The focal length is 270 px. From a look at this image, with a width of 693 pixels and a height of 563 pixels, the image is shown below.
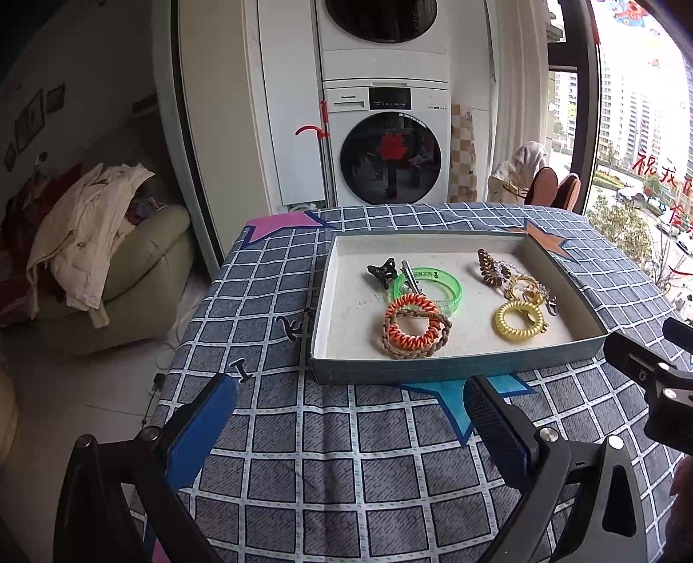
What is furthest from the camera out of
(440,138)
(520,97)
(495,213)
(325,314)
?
(440,138)

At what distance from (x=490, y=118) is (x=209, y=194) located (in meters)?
1.516

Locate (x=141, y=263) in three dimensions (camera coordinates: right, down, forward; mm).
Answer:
(-674, -69, 718)

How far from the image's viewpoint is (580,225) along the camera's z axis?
44.3 cm

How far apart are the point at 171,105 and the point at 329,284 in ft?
3.375

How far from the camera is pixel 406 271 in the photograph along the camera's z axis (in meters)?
0.296

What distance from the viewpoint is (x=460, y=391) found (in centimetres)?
19.5

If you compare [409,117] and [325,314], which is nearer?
[325,314]

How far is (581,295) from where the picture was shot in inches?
8.86

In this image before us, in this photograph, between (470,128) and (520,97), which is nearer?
(520,97)

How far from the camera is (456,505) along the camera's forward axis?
0.123 meters

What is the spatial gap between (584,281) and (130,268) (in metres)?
1.156

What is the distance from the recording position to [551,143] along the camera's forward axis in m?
1.220

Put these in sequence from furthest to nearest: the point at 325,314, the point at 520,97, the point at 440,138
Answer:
the point at 440,138, the point at 520,97, the point at 325,314

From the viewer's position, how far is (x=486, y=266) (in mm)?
304

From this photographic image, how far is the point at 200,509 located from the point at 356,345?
0.656 ft

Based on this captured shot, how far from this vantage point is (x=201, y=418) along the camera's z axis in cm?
7.4

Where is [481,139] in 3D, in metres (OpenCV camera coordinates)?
(0.753, -0.814, 1.263)

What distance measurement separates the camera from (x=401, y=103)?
1.048m

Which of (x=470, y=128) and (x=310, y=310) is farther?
(x=470, y=128)

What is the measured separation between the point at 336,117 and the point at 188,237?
844 mm

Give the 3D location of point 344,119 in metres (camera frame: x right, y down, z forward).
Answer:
(-0.013, -0.736, 1.088)

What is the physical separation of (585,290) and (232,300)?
477 mm
